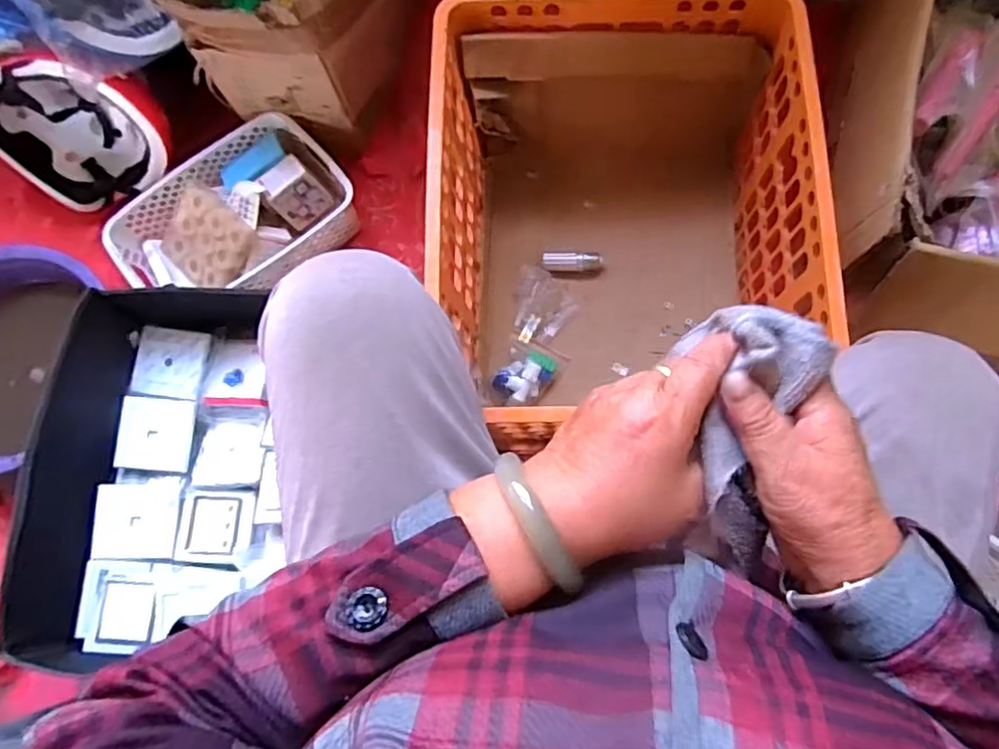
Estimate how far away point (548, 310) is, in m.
0.855
